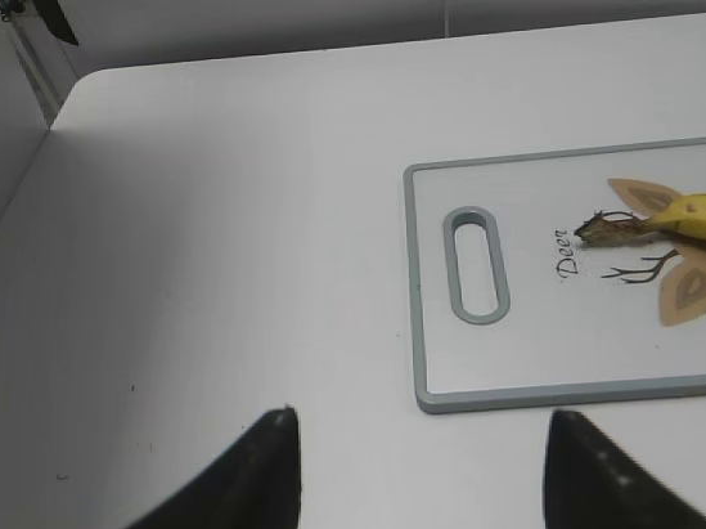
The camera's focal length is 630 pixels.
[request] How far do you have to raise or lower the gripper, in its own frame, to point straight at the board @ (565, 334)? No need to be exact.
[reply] 10 cm down
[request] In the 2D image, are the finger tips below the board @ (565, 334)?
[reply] yes
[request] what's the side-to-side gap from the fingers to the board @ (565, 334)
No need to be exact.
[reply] 10 cm to the right
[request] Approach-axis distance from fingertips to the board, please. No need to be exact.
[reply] 27 cm
